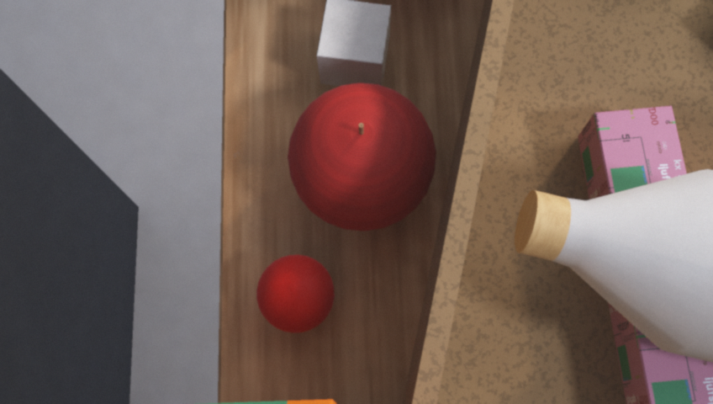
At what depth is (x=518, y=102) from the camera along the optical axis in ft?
1.603

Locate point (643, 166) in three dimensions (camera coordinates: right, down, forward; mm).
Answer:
(157, -20, 436)

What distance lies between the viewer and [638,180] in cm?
43.3

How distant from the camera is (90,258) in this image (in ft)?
3.835

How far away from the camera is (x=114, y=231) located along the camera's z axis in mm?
1289

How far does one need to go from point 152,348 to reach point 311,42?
98.0cm

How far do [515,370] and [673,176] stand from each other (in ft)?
0.450

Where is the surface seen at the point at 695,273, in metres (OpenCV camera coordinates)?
(0.144, 0.030, 0.339)

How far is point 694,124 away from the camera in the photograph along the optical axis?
1.584 ft

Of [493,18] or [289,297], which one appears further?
[289,297]

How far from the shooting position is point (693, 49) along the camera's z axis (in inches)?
19.57

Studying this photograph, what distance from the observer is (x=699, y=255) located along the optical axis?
33.9 cm

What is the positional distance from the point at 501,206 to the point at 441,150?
50 millimetres

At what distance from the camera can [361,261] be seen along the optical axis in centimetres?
46.5

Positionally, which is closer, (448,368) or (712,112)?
(448,368)

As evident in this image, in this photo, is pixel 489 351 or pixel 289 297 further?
pixel 489 351

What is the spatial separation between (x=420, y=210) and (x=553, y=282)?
0.285 ft
